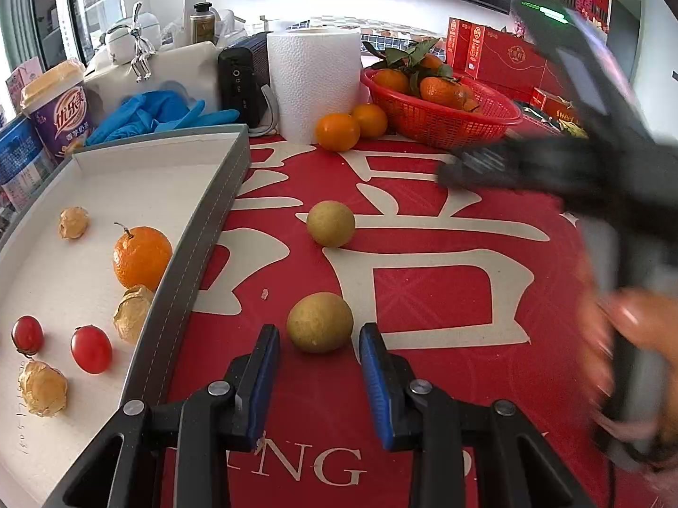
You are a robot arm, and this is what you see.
**I want to know how far the white paper towel roll at x=315, y=66 is from the tray at x=140, y=181.**
around 172 millimeters

**Between the yellowish fruit at x=321, y=323 and the tray at x=140, y=181, which is nearer the lens?**
the yellowish fruit

**What would you say the width of the yellowish fruit at x=321, y=323 is?**
around 27 millimeters

**Given the white paper towel roll at x=315, y=66 and the cherry tomato at x=90, y=344, return the one farther from the camera.**
the white paper towel roll

